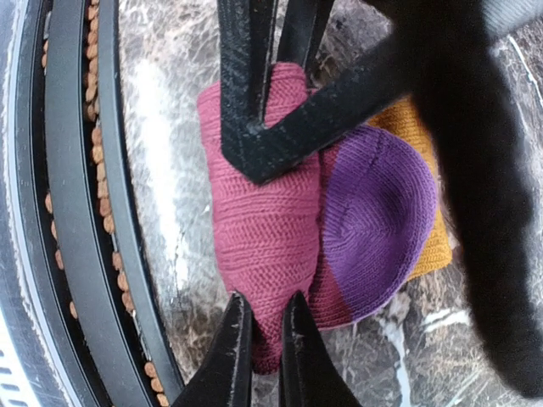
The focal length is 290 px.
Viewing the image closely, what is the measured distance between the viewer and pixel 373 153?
3.53 inches

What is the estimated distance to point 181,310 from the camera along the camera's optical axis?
105 mm

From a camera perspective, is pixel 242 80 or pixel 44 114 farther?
pixel 44 114

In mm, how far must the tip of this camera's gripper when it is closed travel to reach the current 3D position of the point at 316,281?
22

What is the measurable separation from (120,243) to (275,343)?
0.070 meters

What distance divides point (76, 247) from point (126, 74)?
0.075m

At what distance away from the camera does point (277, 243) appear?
7.4cm

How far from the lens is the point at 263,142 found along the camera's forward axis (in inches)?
2.78

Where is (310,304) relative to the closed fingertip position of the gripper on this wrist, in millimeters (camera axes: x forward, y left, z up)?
(13, -15, -4)

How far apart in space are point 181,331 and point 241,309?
0.052m

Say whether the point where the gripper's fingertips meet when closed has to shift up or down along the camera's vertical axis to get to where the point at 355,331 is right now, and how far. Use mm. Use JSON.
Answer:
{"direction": "down", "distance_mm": 23}

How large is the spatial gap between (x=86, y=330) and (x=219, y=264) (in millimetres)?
78

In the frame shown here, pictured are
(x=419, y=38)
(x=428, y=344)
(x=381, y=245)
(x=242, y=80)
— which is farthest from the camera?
(x=428, y=344)

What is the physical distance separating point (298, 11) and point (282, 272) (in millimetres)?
77

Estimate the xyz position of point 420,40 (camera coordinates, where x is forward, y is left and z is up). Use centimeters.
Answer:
(3.8, -2.6, 2.7)

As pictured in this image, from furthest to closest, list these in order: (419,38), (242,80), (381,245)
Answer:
(381,245) → (242,80) → (419,38)

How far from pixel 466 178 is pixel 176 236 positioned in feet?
0.420

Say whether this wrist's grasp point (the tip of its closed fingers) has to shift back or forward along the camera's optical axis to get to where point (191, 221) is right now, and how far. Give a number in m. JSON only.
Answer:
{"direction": "forward", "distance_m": 0.025}

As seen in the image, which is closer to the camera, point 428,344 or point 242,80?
point 242,80

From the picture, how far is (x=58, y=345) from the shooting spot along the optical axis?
0.100 meters

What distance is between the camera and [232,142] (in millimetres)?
75

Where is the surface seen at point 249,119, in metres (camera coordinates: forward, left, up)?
(0.071, 0.003, 0.021)

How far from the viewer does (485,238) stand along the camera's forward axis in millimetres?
112

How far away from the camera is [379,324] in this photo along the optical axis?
0.361 ft

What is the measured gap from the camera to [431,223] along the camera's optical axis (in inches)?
3.17

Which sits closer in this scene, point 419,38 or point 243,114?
point 419,38

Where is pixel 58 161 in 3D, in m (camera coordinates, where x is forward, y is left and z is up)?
(0.102, 0.087, 0.018)
